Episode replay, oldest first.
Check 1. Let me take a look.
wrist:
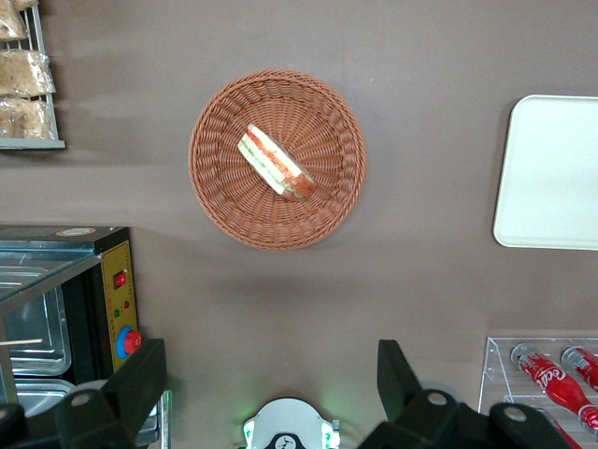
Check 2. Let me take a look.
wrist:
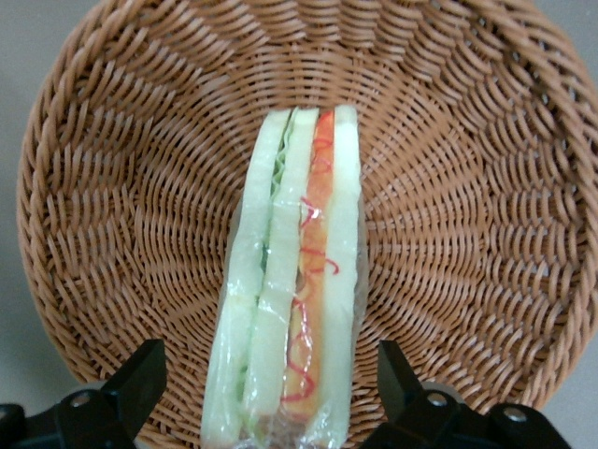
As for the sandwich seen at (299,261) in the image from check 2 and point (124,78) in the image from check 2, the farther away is point (124,78) in the image from check 2.
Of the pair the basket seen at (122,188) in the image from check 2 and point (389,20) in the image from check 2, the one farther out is the basket seen at (122,188) in the image from check 2.
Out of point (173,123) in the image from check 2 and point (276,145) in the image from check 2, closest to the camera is point (276,145) in the image from check 2.
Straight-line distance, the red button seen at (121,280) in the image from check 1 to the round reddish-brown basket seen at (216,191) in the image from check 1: 0.231 metres.
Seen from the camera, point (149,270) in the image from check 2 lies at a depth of 0.232 metres.
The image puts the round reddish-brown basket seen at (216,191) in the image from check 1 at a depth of 0.636 metres.
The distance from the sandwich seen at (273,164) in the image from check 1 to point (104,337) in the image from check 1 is 0.401 metres.
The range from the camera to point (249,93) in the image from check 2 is 0.198 metres.
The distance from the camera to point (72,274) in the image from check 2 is 0.203 metres.
